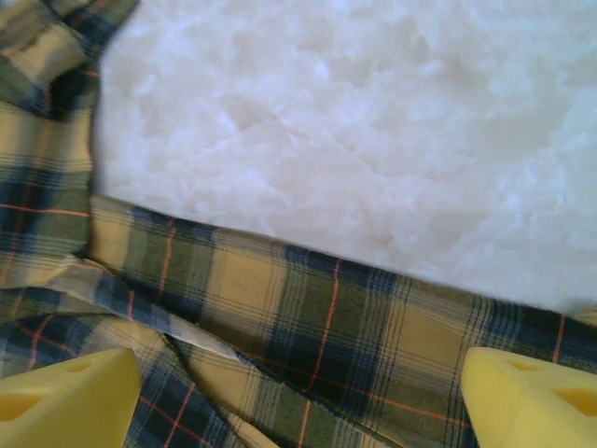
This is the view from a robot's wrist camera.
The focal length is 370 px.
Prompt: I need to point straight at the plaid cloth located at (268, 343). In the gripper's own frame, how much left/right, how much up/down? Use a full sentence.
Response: It's 22 mm to the left and 115 mm down in the gripper's frame.

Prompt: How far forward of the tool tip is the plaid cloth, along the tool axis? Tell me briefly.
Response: 132 mm or so.

